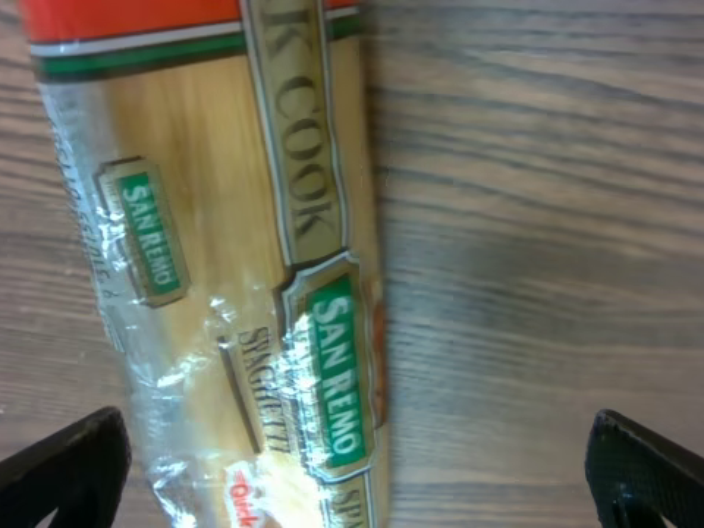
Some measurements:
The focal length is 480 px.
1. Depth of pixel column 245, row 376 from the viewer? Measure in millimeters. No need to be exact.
120
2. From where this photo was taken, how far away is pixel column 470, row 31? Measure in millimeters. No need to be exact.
126
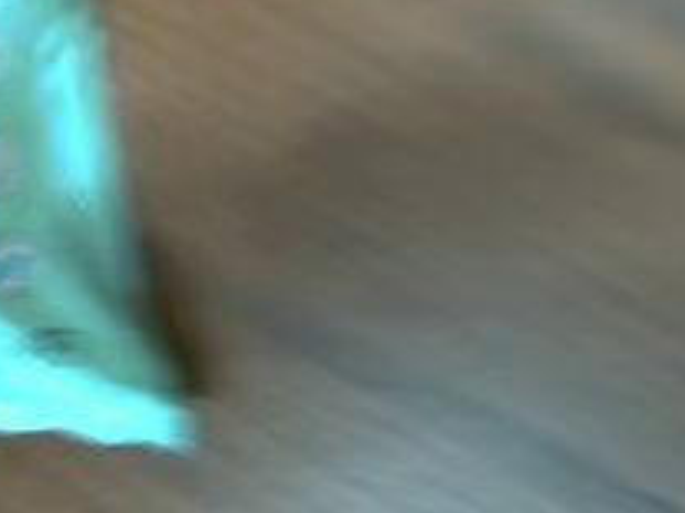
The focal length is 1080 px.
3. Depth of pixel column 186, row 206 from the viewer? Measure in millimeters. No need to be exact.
209
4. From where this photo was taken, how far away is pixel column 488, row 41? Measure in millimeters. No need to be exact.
180
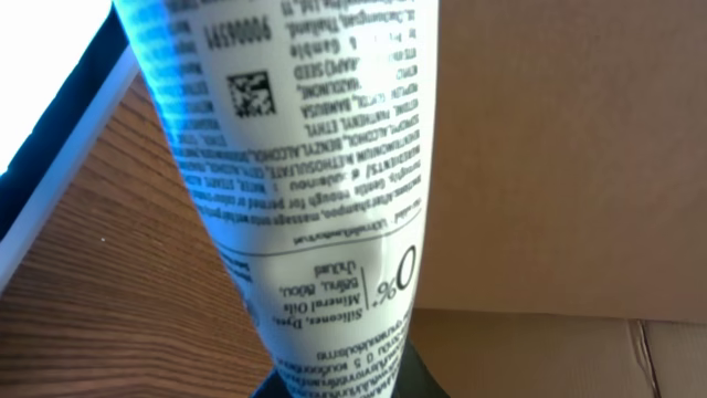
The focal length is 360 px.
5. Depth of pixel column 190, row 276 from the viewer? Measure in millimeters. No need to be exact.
209
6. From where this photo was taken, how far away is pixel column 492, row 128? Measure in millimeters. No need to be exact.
231
